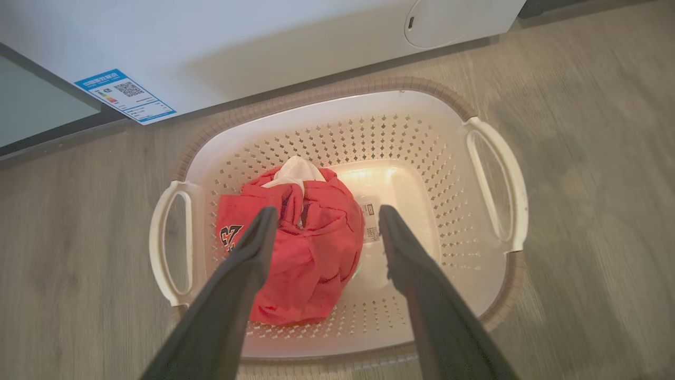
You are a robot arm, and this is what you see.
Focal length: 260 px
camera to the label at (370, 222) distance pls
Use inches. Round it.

Approx. 14 inches.

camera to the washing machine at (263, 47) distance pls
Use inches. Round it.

Approx. 13 inches.

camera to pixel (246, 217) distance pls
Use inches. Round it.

Approx. 10 inches.

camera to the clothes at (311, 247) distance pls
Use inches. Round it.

Approx. 9 inches.

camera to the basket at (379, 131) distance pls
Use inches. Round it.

Approx. 12 inches.

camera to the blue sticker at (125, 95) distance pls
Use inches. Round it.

Approx. 14 inches.

